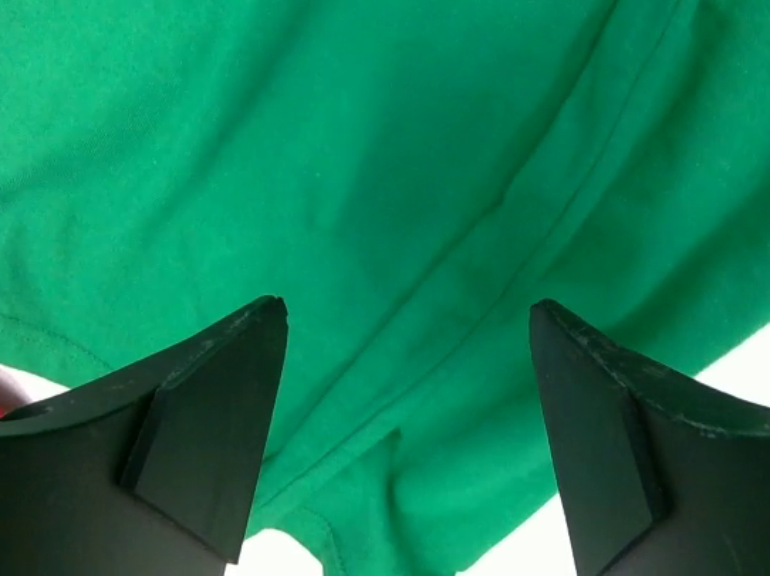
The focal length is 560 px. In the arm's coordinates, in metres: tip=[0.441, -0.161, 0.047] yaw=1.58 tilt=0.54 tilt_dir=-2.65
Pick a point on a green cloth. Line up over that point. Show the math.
Green cloth: at (395, 108)
Going straight down, the gripper lands at: (430, 264)
Gap right in the image ≈ -0.010 m
Gap up in the image ≈ 0.048 m
Image right, in the arm's axes = (cos(yaw), sin(yaw)) = (cos(1.58), sin(1.58)) = (-0.009, 1.000)
Image up, in the arm's axes = (-sin(yaw), cos(yaw)) = (-1.000, -0.009)
Move = gap right * image right + gap up * image up = -0.010 * (-0.009, 1.000) + 0.048 * (-1.000, -0.009) = (-0.048, -0.010) m
Target = tip + move = (0.441, -0.161) + (-0.048, -0.010) = (0.393, -0.171) m
Length of the move = sqrt((-0.048)^2 + (-0.010)^2) = 0.049 m
Lined up before moving (within 0.02 m)? 0.049 >= 0.02, so no
